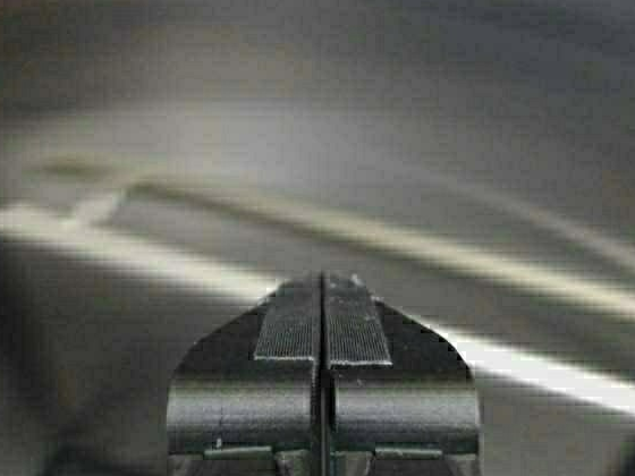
<question>From where this photo was taken, how far away is pixel 413,117? Answer in inches. Just the number.</question>
<answer>17.0</answer>
<question>the depth at pixel 356,155? Answer in inches. Just the number.</question>
<answer>16.9</answer>
<question>i need the depth for pixel 445,151
Answer in inches. Just the number.</question>
<answer>16.8</answer>
<question>What's the camera depth reading for pixel 356,161? Answer in inches. Just the number.</question>
<answer>16.9</answer>
<question>Camera distance of pixel 467,150? Answer in inches. Just the number.</question>
<answer>16.8</answer>
